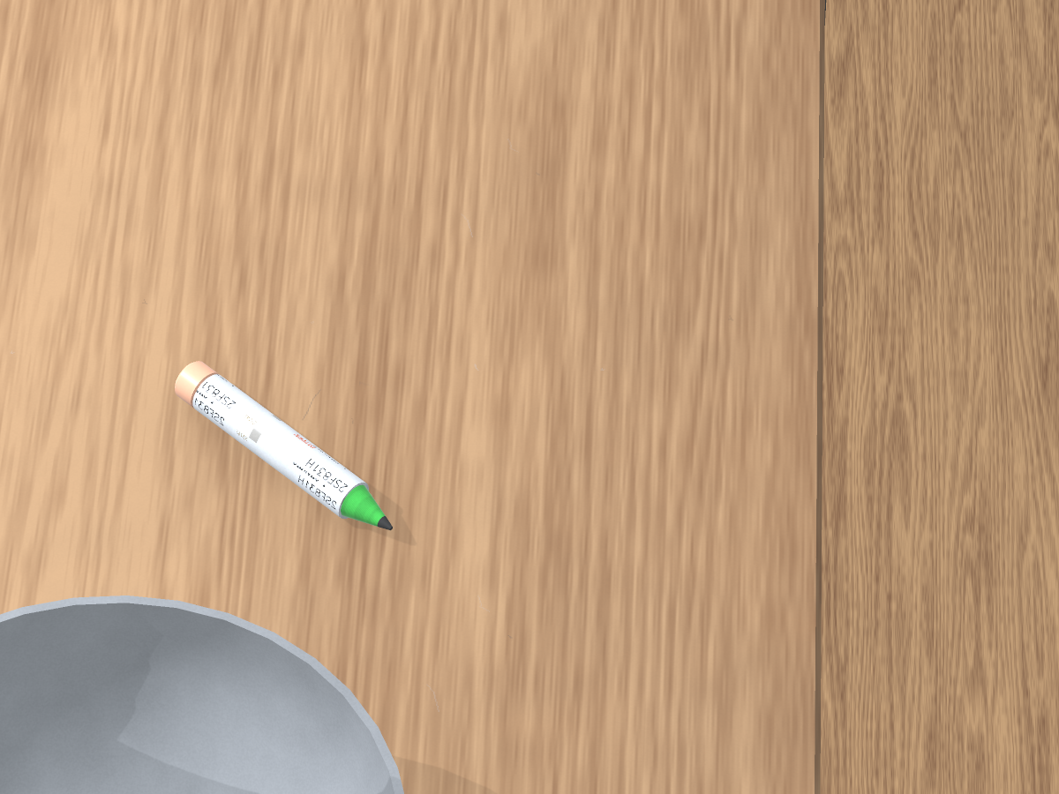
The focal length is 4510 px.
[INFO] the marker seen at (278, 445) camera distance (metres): 1.58
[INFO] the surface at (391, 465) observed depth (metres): 1.59
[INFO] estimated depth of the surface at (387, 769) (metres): 1.43
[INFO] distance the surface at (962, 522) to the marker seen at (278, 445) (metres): 0.99
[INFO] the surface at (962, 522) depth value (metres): 2.51
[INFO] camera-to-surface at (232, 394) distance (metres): 1.59
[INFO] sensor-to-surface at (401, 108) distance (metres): 1.70
